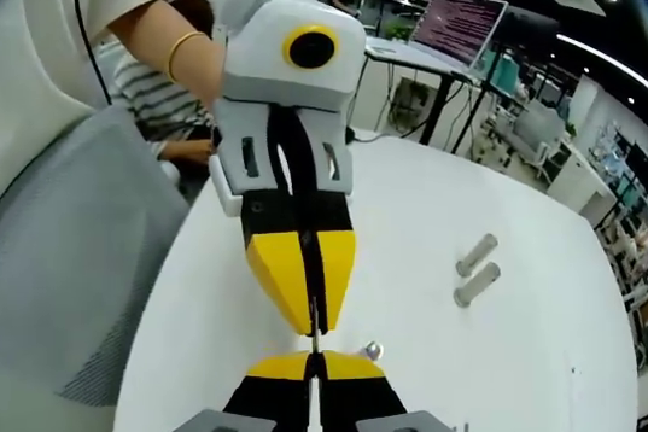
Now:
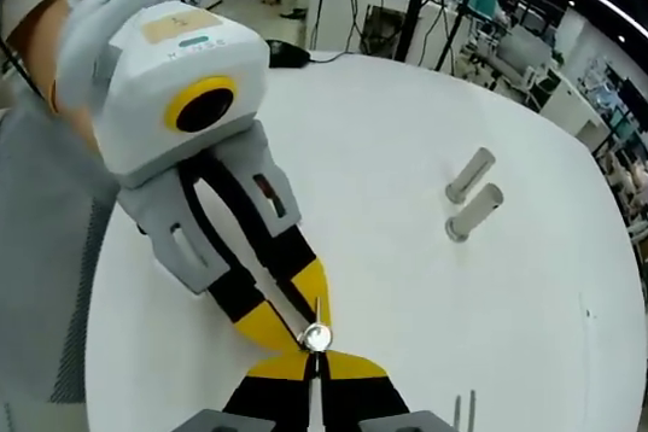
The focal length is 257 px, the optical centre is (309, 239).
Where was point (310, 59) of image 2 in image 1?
[355, 138]
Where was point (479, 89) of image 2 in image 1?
[492, 173]
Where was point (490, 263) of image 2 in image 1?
[486, 326]
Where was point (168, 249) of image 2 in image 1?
moved
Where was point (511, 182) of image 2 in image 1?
[512, 258]
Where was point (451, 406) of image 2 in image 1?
out of view
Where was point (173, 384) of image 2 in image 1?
[218, 397]
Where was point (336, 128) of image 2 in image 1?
[372, 206]
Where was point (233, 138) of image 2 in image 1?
moved
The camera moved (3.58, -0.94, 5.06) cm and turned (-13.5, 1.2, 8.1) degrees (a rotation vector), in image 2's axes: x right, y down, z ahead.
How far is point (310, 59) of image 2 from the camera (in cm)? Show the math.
Same point in image 1: (355, 138)
Lens distortion: too large to triangulate
Estimated depth ≈ 32.9 cm
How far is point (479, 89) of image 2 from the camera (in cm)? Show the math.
Same point in image 1: (492, 173)
Lens distortion: too large to triangulate
Estimated depth ≈ 37.8 cm
